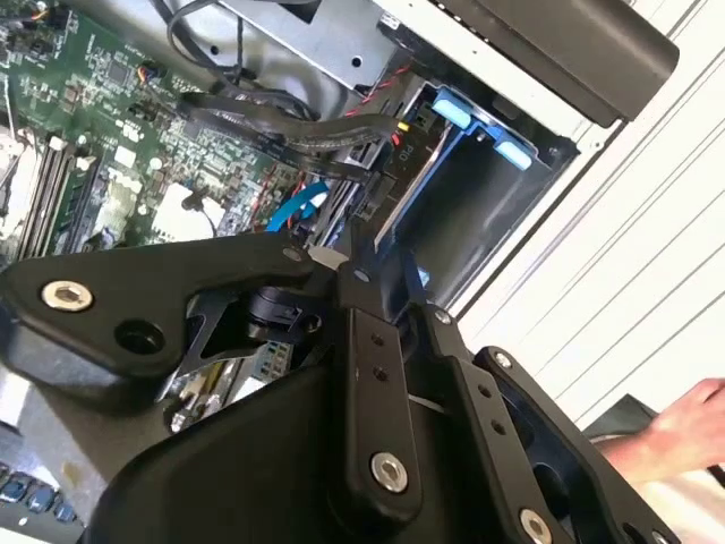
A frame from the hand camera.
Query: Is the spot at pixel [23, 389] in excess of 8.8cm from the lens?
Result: No.
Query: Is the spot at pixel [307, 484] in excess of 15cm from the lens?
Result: No.
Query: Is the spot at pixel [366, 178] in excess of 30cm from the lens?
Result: No.
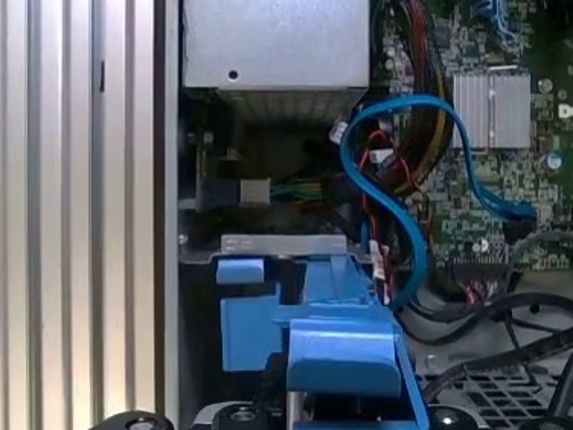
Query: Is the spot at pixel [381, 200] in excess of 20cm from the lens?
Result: Yes.
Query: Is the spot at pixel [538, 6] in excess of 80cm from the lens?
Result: No.
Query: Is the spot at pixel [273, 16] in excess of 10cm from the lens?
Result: Yes.
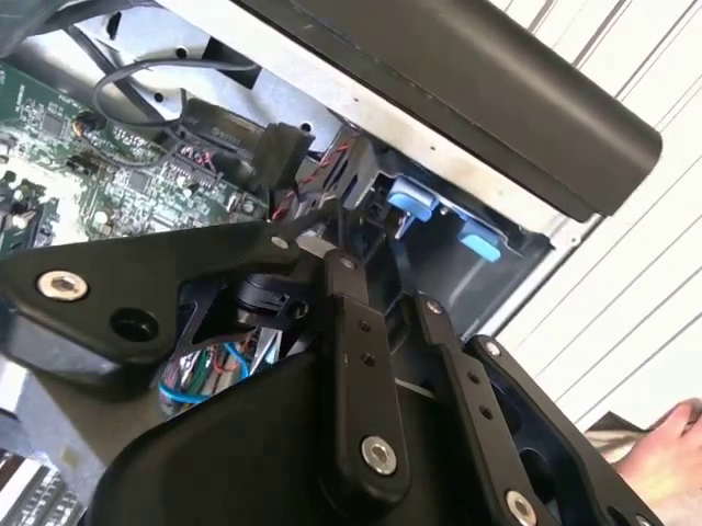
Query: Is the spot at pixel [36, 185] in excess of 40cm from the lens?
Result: No.
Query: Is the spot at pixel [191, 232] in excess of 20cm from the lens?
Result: No.
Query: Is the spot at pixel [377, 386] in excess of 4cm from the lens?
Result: Yes.
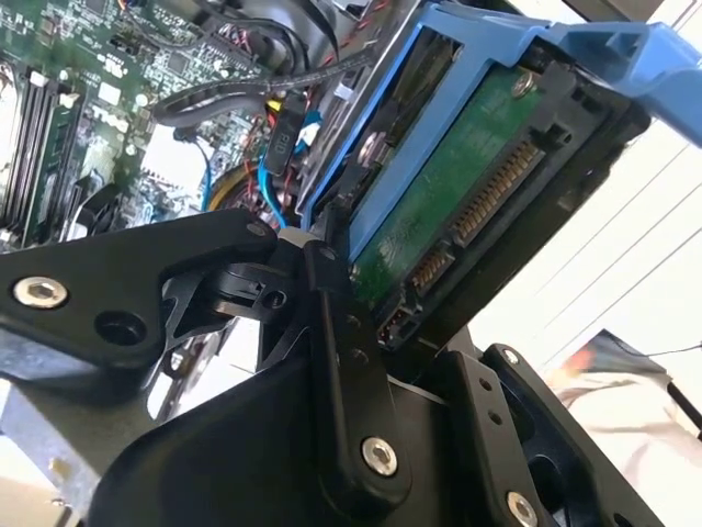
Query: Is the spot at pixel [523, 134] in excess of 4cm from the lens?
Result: Yes.
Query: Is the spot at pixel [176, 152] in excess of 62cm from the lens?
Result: No.
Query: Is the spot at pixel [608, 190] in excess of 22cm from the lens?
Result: Yes.
